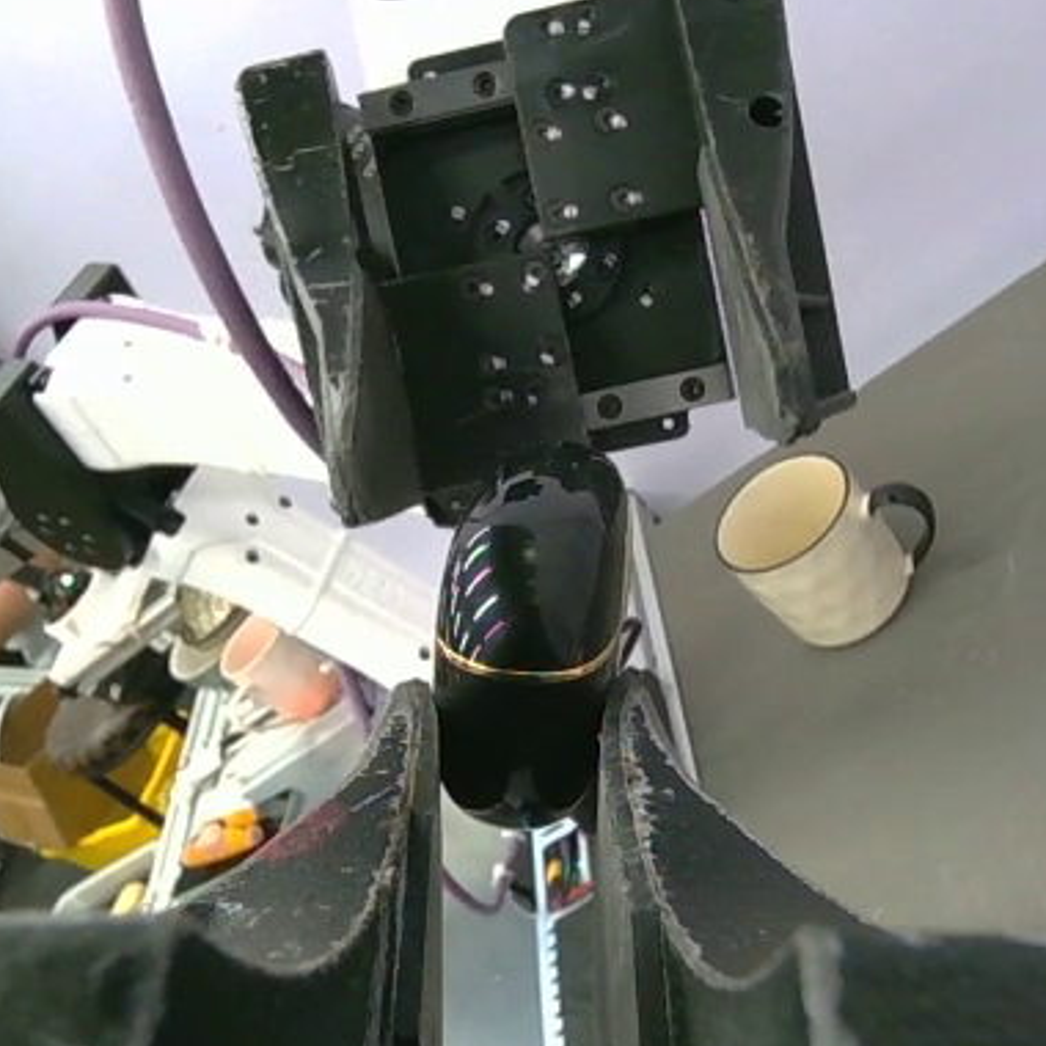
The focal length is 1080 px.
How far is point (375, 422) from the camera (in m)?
0.190
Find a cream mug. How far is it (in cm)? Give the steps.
Position in the image: (810, 543)
Edge pixels: (766, 471), (898, 604)
Apparent size = √((898 - 766)² + (604 - 471)²) = 187 px
Real size ≈ 11.0 cm
Depth = focal length × real size / apparent size = 1080 × 11.0 / 187 = 63.5 cm
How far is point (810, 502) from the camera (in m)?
0.627
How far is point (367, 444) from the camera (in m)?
0.183
